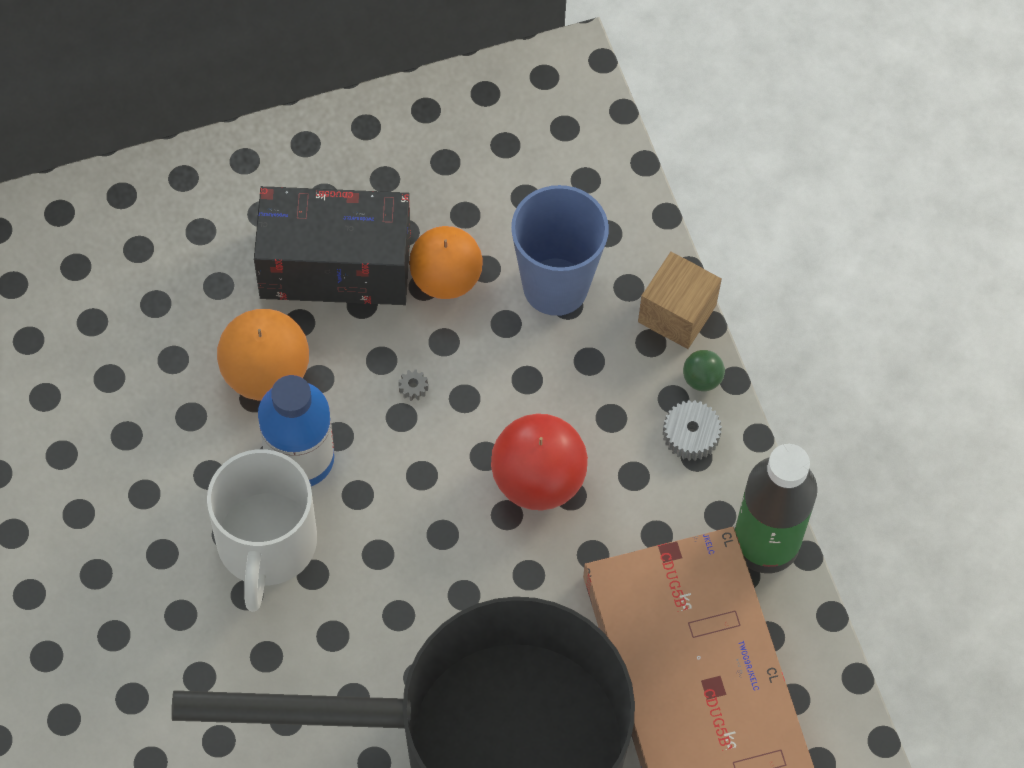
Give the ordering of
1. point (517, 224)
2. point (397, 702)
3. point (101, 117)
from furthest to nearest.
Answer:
point (101, 117)
point (517, 224)
point (397, 702)

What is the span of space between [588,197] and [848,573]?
0.993 m

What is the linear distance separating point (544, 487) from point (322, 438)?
176 mm

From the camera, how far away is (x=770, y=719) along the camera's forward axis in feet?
6.431

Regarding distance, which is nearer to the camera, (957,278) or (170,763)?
(170,763)

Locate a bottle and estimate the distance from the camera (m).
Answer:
[298,425], 1.980 m

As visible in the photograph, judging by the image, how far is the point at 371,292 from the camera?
2.117 meters

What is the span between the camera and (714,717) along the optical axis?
196.0 centimetres

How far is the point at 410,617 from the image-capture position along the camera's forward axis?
6.632ft

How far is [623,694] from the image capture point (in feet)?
6.335

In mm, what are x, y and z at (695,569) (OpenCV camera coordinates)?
(142, 144, 2011)

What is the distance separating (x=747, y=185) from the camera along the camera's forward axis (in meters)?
3.146

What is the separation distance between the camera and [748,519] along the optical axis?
6.479 ft

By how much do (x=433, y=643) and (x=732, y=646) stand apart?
0.771 ft

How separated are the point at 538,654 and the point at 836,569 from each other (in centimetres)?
99.3

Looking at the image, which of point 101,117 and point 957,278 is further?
point 957,278

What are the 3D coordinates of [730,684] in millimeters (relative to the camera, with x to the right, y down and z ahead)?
(166, 229, 1971)

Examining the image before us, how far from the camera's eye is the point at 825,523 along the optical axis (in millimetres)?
2960
